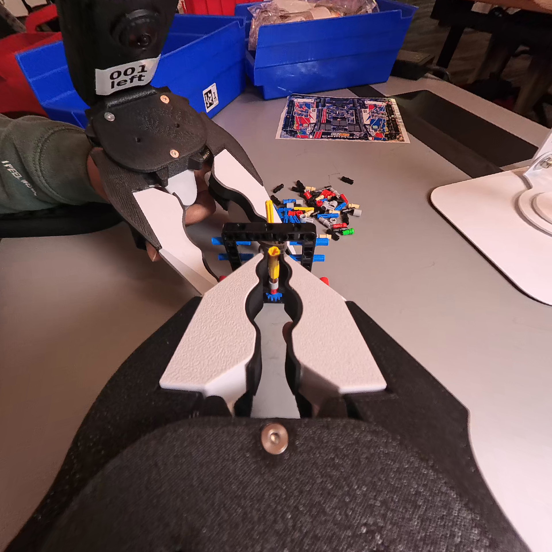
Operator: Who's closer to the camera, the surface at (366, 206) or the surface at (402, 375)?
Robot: The surface at (402, 375), it seems.
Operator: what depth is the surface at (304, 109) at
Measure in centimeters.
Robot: Looks like 42.3 cm.
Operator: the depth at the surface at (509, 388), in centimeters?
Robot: 16.2 cm or so.
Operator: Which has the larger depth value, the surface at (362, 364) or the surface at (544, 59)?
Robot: Probably the surface at (544, 59).
